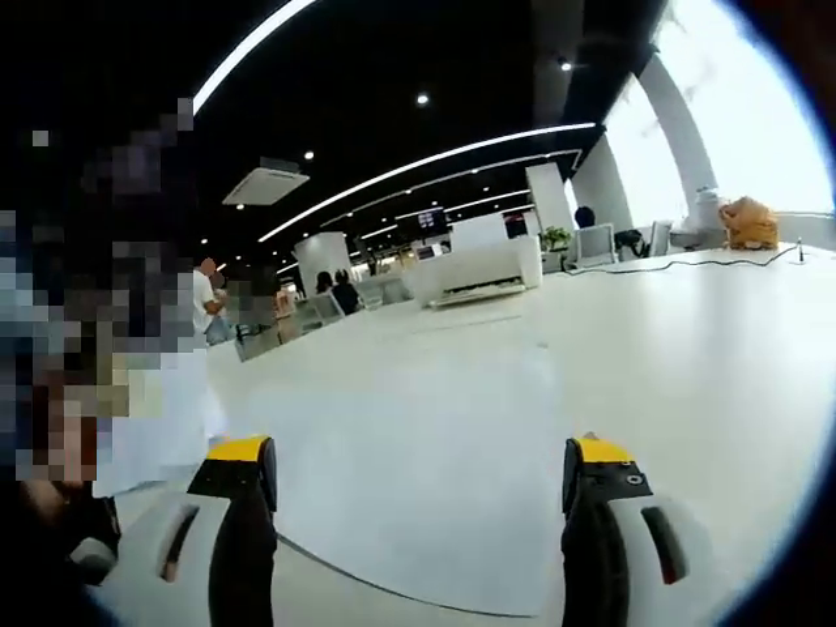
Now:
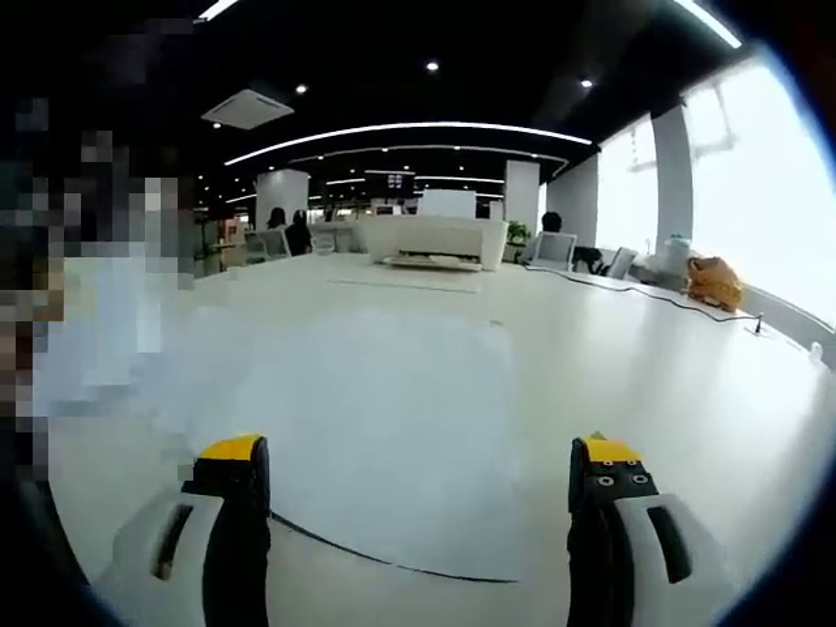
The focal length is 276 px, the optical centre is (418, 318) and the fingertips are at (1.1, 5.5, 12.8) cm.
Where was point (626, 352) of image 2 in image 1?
[681, 332]
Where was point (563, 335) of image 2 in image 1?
[610, 337]
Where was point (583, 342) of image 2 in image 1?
[632, 336]
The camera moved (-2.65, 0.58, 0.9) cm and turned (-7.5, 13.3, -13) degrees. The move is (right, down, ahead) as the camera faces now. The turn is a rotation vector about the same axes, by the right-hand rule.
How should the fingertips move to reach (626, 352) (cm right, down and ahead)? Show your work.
Match in image 1: (681, 332)
Lens distortion: too large to triangulate
Estimated depth ~ 24.6 cm
Right of the camera ~ 23.6 cm
Down from the camera ~ 3.8 cm
Offset = (right, down, depth) - fingertips = (23.6, 3.8, 24.6) - (1.1, 5.5, 12.8) = (22.5, -1.7, 11.8) cm
Between the fingers? no
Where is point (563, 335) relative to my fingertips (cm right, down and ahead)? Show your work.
Match in image 1: (610, 337)
Lens distortion: too large to triangulate
Estimated depth ~ 29.5 cm
Right of the camera ~ 17.2 cm
Down from the camera ~ 2.0 cm
Offset = (right, down, depth) - fingertips = (17.2, 2.0, 29.5) - (1.1, 5.5, 12.8) = (16.1, -3.5, 16.7) cm
Between the fingers? no
